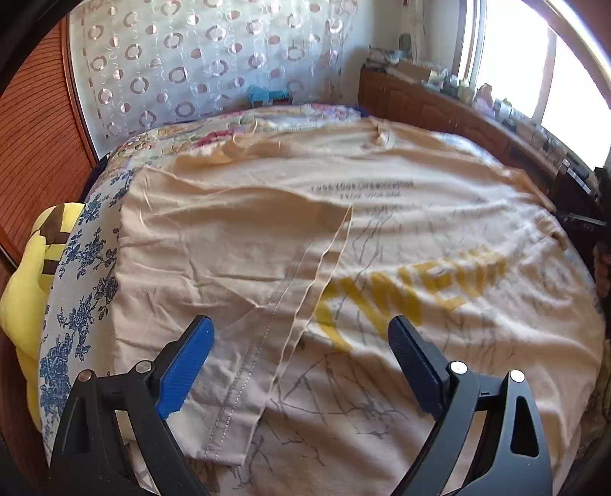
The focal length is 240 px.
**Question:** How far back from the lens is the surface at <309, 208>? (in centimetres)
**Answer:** 16.2 centimetres.

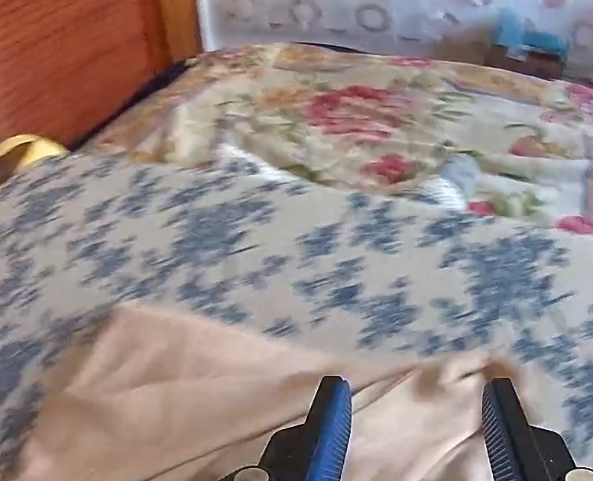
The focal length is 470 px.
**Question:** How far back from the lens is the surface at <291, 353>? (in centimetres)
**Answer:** 21.1 centimetres.

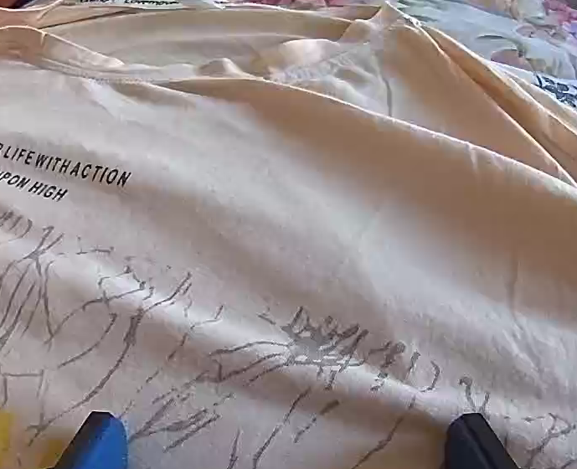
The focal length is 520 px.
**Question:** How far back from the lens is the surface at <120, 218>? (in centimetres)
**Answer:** 17.6 centimetres.

